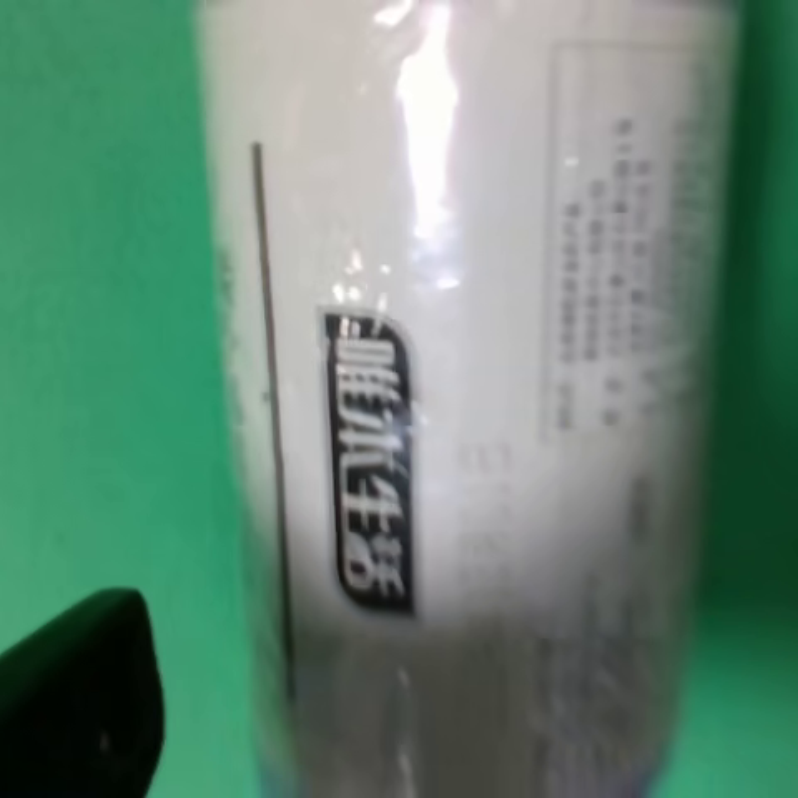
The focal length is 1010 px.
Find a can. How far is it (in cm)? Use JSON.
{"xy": [477, 418], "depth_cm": 11.1}
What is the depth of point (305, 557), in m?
0.12
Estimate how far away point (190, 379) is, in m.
0.17
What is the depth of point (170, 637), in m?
0.18
